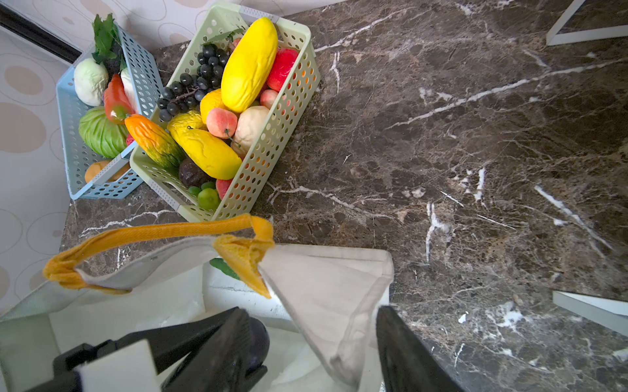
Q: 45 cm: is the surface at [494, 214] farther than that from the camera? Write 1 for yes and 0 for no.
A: 0
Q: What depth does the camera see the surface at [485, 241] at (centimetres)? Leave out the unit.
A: 26
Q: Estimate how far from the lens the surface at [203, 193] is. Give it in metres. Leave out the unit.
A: 0.34
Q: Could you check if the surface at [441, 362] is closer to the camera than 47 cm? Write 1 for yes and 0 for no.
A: 1
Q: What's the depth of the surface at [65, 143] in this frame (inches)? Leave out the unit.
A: 18
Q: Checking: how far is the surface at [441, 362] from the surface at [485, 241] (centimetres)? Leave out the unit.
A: 14
